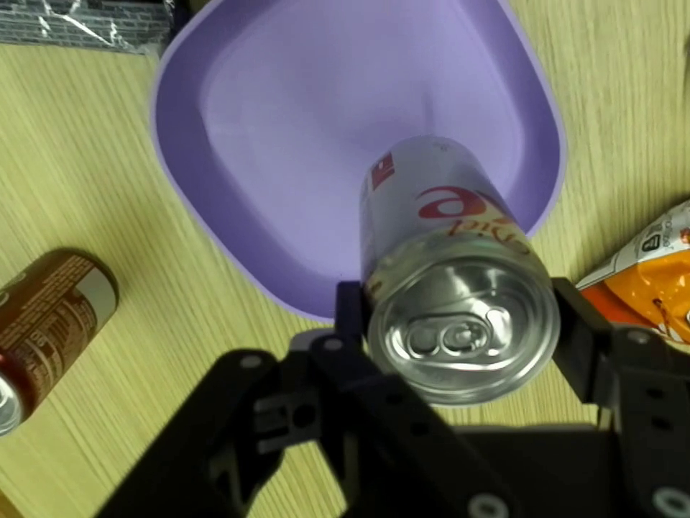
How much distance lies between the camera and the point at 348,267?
0.323 m

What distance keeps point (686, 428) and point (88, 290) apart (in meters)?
0.309

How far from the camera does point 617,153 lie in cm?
27.8

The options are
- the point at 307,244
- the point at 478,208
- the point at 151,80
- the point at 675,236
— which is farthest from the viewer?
the point at 307,244

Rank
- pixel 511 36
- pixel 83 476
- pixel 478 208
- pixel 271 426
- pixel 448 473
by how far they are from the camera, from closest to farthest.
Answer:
1. pixel 448 473
2. pixel 271 426
3. pixel 478 208
4. pixel 511 36
5. pixel 83 476

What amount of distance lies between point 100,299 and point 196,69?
5.95 inches

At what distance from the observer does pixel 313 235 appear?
0.315 metres

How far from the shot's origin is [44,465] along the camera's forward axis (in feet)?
1.434

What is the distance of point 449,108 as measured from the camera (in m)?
0.271

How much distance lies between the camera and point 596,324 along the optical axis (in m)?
0.131

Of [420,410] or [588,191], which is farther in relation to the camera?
[588,191]

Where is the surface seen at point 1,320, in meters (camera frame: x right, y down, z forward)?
(-0.171, 0.031, 0.266)

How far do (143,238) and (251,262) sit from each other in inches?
3.04

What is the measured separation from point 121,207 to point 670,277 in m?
0.306

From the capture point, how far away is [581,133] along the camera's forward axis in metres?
0.274

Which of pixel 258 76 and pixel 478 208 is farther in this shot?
pixel 258 76

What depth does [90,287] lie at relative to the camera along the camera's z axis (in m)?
0.317

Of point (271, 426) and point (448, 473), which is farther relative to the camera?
point (271, 426)

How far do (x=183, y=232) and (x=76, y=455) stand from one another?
0.236 m

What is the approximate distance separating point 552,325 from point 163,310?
276 millimetres

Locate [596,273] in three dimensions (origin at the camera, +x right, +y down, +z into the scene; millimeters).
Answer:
(143, 8, 296)

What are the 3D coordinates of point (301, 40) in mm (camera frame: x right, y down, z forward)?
(-22, -110, 263)

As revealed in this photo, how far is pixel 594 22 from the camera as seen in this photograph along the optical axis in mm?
249
